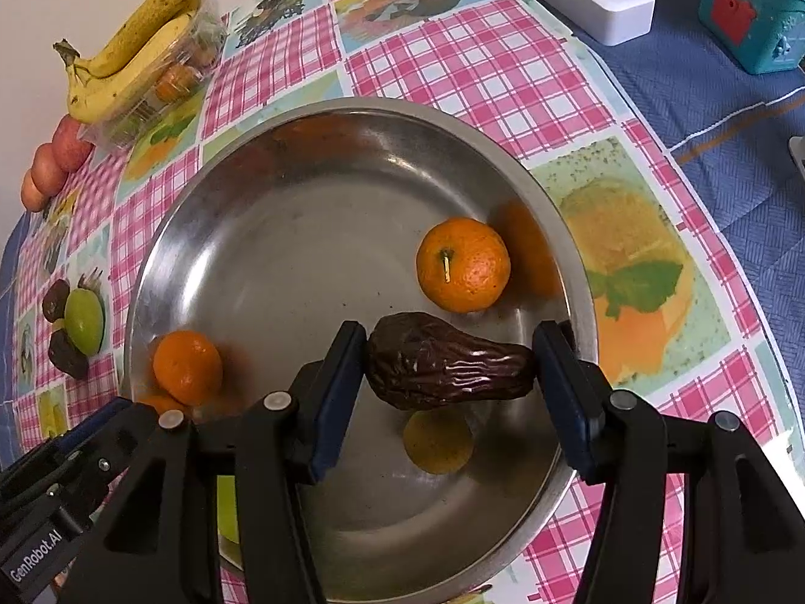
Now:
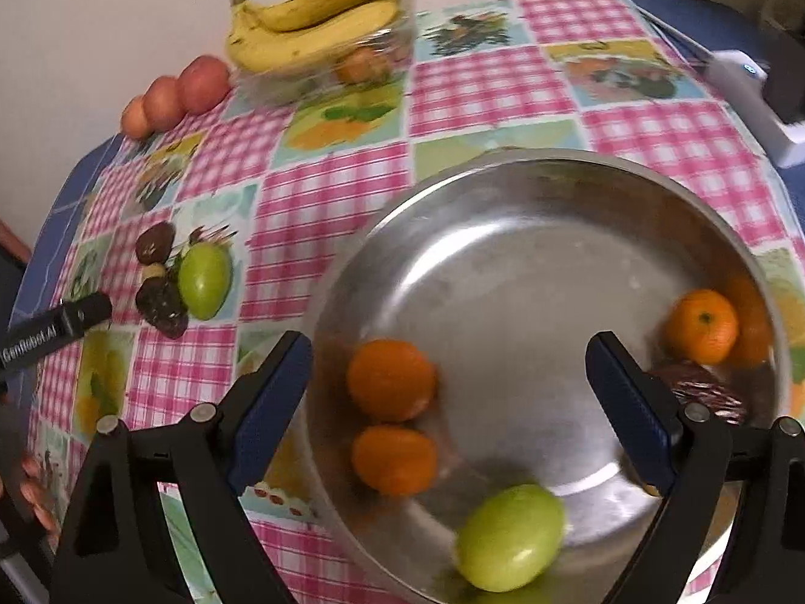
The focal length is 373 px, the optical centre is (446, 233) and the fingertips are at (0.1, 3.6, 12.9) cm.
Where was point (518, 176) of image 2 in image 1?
[261, 151]
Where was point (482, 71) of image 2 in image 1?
[270, 49]
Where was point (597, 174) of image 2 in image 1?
[329, 123]
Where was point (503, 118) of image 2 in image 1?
[274, 91]
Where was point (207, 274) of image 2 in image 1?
[81, 316]
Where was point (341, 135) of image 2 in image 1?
[159, 156]
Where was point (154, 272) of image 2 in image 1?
[57, 326]
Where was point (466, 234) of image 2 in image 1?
[237, 222]
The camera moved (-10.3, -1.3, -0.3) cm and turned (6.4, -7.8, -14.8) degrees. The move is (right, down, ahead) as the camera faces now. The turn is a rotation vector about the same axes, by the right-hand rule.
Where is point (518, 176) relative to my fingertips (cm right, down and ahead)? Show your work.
Same point in image 1: (261, 151)
Lens distortion: too large to triangulate
Depth by eye ≈ 20.1 cm
Right of the camera ≈ 4.0 cm
Down from the camera ≈ -3.2 cm
From the fingertips = (right, down, depth) − fingertips = (4.0, -3.2, 20.1) − (0.1, 3.6, 12.9) = (3.9, -6.8, 7.2) cm
Would closing now pinch that exact spot? no
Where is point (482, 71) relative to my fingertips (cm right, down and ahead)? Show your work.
Same point in image 1: (270, 49)
Lens distortion: too large to triangulate
Depth by eye ≈ 29.9 cm
Right of the camera ≈ 3.1 cm
Down from the camera ≈ -14.0 cm
From the fingertips = (right, down, depth) − fingertips = (3.1, -14.0, 29.9) − (0.1, 3.6, 12.9) = (3.0, -17.6, 17.0) cm
Would closing now pinch that exact spot? no
